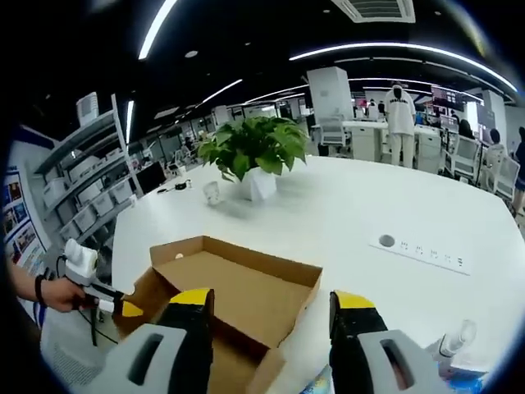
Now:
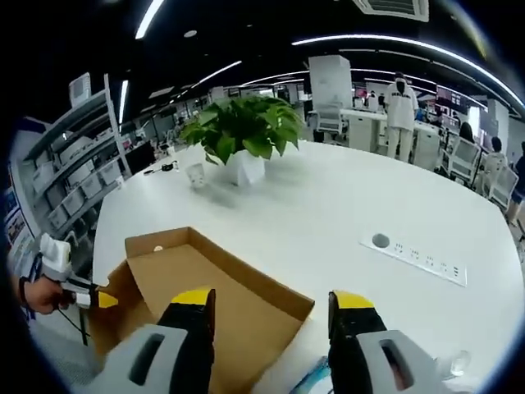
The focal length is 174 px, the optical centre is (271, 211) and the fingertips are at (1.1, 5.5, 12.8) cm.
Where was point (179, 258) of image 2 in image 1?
[201, 262]
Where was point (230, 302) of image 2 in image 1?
[252, 293]
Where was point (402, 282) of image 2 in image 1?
[408, 275]
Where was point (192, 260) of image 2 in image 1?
[214, 263]
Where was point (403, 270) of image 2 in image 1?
[408, 265]
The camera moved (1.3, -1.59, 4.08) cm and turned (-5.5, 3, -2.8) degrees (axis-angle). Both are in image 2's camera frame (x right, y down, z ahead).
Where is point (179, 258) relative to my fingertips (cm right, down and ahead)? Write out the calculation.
Same point in image 1: (201, 262)
Lens distortion: too large to triangulate
Estimated depth ≈ 28.4 cm
Right of the camera ≈ -17.2 cm
Down from the camera ≈ 8.7 cm
Offset = (right, down, depth) - fingertips = (-17.2, 8.7, 28.4) - (1.1, 5.5, 12.8) = (-18.3, 3.2, 15.6) cm
Between the fingers? no
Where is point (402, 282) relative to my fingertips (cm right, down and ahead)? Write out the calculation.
Same point in image 1: (408, 275)
Lens distortion: large, but it mostly cancels out here
Without the rotation = (408, 275) rotated by (5.5, -3, 2.8) degrees = (387, 261)
Disparity in y = 261 - 282 = -21 px
Pixels from centre = 261 - 211 = 50 px
Depth = (focal length · move down - pixels from centre · move ahead) / disparity = (174 · (-1.59) - 50 · 4.08) / (-21) = (-276.66 - 204) / (-21) = -480.66 / (-21) = 22.9 cm
Right of the camera ≈ 23.7 cm
Down from the camera ≈ 12.9 cm
Offset = (right, down, depth) - fingertips = (23.7, 12.9, 22.9) - (1.1, 5.5, 12.8) = (22.6, 7.4, 10.1) cm
Between the fingers? no
